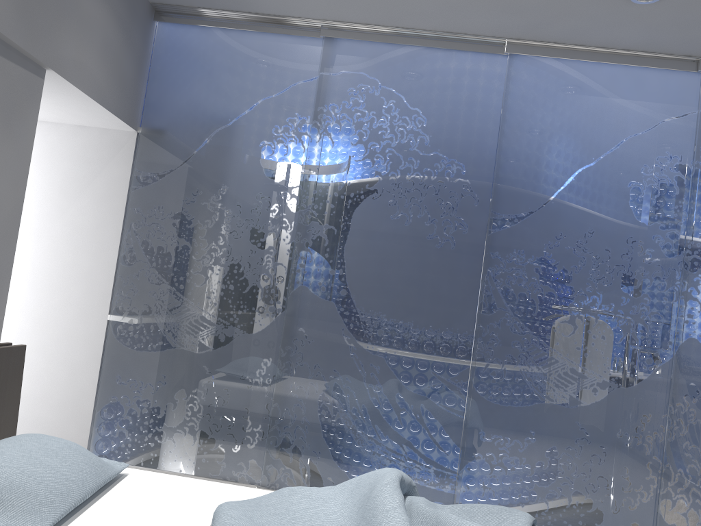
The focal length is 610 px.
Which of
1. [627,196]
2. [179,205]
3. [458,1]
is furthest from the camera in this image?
[179,205]

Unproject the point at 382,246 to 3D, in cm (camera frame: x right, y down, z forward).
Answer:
(18, -9, 344)

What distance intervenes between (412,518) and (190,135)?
8.29 ft

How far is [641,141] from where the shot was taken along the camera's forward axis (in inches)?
132

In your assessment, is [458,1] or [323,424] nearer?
[458,1]

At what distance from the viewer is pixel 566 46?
341 cm

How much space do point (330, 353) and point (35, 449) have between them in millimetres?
1749

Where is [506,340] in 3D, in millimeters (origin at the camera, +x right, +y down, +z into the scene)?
(858, 426, 3330)

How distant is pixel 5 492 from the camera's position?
5.40ft

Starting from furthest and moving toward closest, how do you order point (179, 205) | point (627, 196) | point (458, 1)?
point (179, 205) > point (627, 196) > point (458, 1)

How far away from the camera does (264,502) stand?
2057 mm

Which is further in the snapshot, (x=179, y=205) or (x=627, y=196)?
(x=179, y=205)

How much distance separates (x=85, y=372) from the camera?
3.55m

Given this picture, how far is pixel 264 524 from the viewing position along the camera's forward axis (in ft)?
6.07

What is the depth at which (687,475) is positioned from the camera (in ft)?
10.5

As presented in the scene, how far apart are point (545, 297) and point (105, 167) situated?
8.75 ft

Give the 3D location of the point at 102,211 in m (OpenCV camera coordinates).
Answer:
(-1.48, -0.31, 3.62)

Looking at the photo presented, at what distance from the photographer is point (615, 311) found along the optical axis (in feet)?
10.8

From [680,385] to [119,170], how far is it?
11.1 ft

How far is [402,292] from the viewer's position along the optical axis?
11.2 ft

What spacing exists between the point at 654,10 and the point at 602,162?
795 mm

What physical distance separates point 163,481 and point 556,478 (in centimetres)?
210
